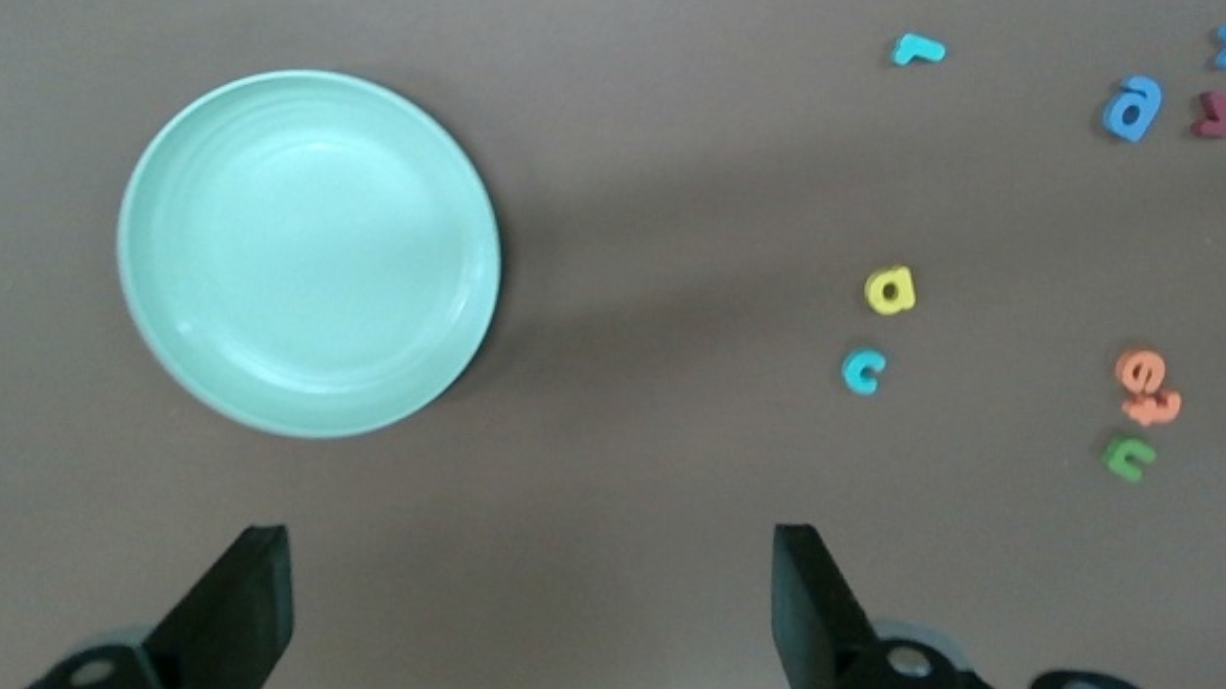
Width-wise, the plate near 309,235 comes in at 19.8 cm.
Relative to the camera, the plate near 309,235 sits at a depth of 44.6 cm.
